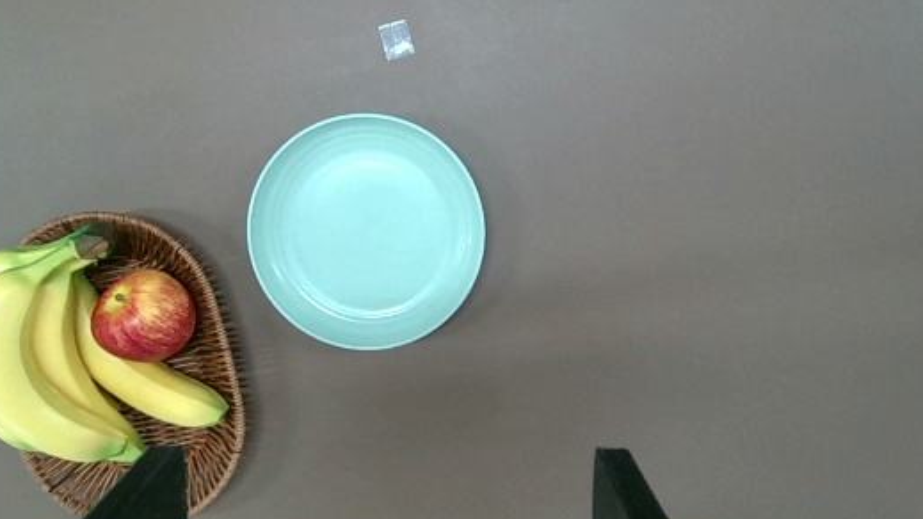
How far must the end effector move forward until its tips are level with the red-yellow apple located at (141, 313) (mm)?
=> 375
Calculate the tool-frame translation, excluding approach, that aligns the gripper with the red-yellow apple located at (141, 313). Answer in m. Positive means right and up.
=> (-0.224, -0.060)
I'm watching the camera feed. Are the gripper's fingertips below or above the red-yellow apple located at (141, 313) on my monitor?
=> below
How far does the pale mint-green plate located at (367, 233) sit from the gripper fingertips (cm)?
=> 43.1
